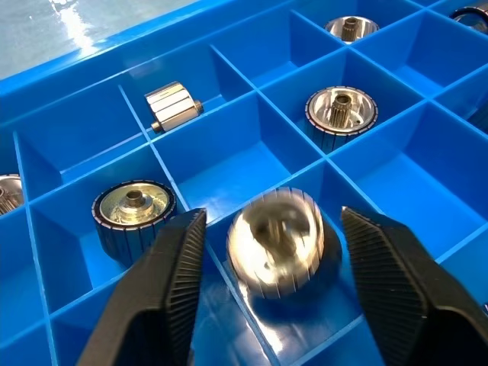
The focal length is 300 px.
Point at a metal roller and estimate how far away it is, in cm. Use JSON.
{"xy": [130, 213], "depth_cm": 12.4}
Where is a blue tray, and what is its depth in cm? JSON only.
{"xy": [252, 57], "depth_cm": 18.8}
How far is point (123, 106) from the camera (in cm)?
16.6
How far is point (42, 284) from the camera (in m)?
0.10
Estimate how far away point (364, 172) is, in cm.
14.9
